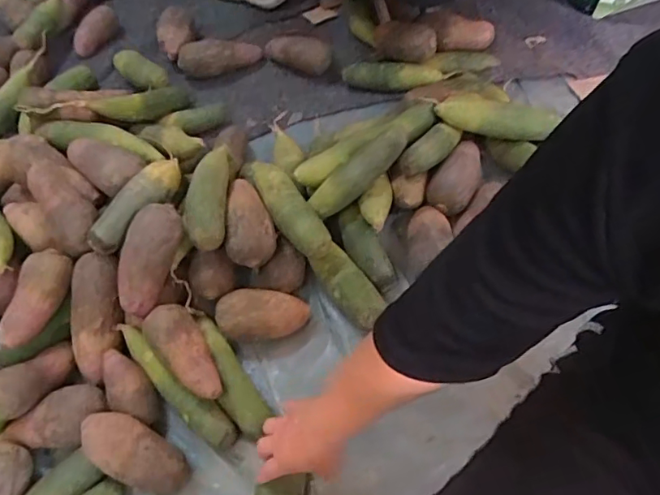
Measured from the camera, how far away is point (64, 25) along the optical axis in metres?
1.265

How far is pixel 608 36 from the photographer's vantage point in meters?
1.201

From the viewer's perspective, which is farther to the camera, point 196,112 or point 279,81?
point 279,81

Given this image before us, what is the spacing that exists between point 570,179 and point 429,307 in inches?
5.80

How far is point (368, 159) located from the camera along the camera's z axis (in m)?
0.806

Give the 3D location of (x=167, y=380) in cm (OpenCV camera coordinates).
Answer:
(-21.8, 17.9, 70.6)

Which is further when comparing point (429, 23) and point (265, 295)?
point (429, 23)

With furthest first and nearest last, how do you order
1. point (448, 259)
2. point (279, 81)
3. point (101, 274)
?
point (279, 81) → point (101, 274) → point (448, 259)

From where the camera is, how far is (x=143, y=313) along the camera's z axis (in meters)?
0.725

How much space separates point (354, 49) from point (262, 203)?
0.535m

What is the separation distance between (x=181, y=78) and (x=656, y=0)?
3.754 ft

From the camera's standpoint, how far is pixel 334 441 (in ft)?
1.731

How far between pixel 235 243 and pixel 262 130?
0.365 m

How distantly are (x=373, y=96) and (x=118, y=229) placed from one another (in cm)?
60.0

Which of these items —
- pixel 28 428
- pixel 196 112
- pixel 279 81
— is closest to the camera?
pixel 28 428

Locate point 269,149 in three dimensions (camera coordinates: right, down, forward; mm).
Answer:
(-118, -193, 1037)

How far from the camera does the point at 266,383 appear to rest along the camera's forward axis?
29.76 inches

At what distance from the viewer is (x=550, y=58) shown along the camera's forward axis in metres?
1.170

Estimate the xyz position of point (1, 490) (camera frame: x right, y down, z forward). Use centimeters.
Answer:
(-38.9, 28.8, 62.1)

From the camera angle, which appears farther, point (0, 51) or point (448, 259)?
point (0, 51)

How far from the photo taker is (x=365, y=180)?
818 millimetres

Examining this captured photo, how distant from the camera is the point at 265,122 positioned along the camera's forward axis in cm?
105.7

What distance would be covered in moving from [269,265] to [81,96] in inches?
19.00
